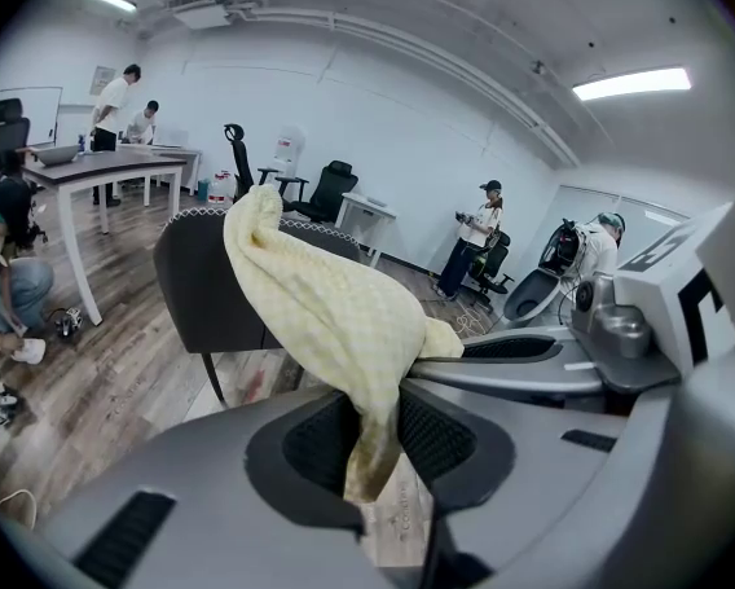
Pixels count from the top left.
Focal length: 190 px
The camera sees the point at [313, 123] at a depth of 1.98 metres.
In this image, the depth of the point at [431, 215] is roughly 2.52 metres.
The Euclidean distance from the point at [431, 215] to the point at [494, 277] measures 1.49 metres.
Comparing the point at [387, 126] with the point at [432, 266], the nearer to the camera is the point at [387, 126].
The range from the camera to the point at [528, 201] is 2.32 metres.
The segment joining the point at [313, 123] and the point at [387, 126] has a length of 0.96 metres.
